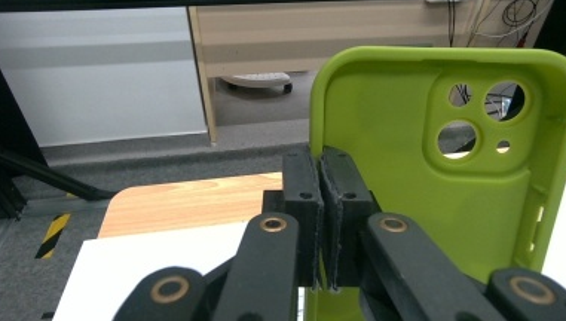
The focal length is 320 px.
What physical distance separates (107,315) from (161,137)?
4.126 ft

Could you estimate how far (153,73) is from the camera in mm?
1251

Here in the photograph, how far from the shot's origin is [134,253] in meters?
0.315

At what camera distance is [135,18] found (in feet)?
3.652

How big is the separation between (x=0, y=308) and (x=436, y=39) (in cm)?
181.8

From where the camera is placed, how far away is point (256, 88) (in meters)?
1.941

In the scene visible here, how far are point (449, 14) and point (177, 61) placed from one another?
112.5cm

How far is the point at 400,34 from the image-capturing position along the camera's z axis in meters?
1.353

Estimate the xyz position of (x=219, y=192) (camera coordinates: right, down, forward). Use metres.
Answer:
(-0.081, 0.040, 0.409)

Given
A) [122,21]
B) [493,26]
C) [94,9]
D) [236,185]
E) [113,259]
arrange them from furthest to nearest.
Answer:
[493,26]
[122,21]
[94,9]
[236,185]
[113,259]

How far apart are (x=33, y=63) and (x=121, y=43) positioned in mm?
324

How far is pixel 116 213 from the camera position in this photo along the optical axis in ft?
1.254

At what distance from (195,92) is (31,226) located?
0.770 meters

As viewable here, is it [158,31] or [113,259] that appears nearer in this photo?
[113,259]

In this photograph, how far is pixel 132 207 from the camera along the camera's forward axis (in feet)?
1.276

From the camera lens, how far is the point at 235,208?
0.388m

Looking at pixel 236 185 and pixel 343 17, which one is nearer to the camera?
pixel 236 185

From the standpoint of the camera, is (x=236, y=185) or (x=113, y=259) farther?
(x=236, y=185)

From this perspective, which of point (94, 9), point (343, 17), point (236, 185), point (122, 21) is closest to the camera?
point (236, 185)

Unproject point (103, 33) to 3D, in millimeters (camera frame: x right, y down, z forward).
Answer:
(-640, -452, 1126)

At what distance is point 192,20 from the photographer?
1.172 m

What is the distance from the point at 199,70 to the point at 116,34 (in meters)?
0.315

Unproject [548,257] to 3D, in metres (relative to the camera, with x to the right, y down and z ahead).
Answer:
(0.259, 0.095, 0.315)
